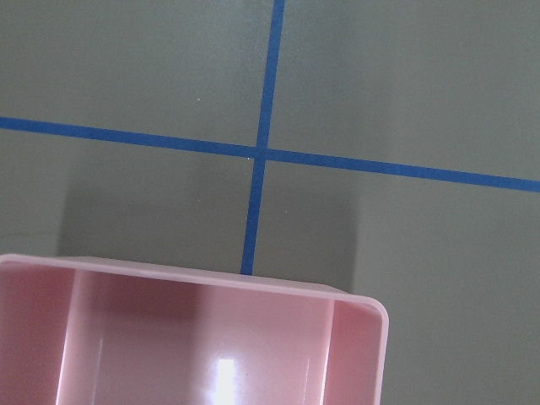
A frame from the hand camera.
- Distance from the point at (359, 89) to the point at (406, 282)?
[a] 451 millimetres [b] 177 millimetres [c] 283 millimetres
- b
- How far from the camera would you say the point at (98, 33) is?
[a] 344 millimetres [b] 68 millimetres [c] 117 millimetres [d] 201 millimetres
- a
- How much distance separates the camera from the point at (406, 282)?
[a] 344 millimetres [b] 162 millimetres
- a
